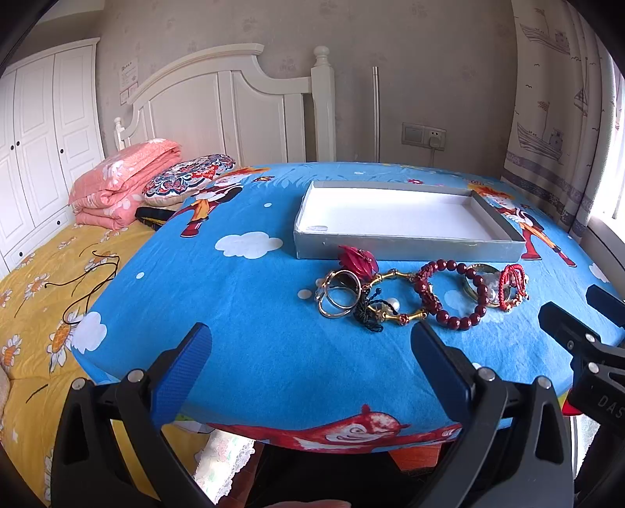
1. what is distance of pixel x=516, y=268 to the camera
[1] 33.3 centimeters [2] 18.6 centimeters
2
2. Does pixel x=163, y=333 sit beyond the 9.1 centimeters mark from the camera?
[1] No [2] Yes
2
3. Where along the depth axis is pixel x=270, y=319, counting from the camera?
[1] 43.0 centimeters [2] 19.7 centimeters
2
